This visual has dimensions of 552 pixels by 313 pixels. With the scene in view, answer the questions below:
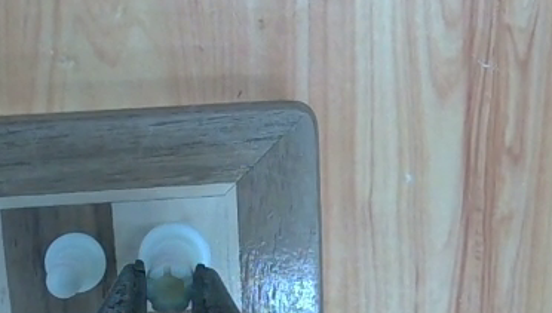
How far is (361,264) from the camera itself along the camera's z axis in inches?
7.97

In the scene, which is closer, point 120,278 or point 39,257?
point 120,278

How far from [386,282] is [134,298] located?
0.354 ft

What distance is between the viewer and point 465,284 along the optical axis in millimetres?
208

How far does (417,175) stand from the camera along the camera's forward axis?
0.203 m

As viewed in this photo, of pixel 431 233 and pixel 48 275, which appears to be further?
pixel 431 233

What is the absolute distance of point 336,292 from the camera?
20.2cm

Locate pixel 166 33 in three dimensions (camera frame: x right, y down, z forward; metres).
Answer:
(-0.032, -0.036, 0.188)

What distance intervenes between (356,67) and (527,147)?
5.8cm

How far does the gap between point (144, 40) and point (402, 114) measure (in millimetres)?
80

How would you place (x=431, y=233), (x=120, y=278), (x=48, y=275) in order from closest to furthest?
(x=120, y=278) < (x=48, y=275) < (x=431, y=233)

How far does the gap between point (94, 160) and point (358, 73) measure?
83 millimetres

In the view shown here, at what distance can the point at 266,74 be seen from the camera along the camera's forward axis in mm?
194

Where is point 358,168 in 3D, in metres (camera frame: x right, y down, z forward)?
(0.024, 0.004, 0.200)

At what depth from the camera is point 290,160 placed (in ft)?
0.562

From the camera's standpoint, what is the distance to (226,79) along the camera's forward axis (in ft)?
0.629

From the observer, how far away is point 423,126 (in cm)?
20.2

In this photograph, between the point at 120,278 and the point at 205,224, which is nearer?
the point at 120,278

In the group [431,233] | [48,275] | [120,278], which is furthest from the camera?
[431,233]

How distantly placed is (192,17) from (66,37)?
0.037 metres

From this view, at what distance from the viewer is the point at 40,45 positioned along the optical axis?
0.183m

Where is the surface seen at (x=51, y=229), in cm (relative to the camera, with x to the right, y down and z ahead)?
(-6.0, 1.9, 16.3)

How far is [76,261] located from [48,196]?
0.062 ft
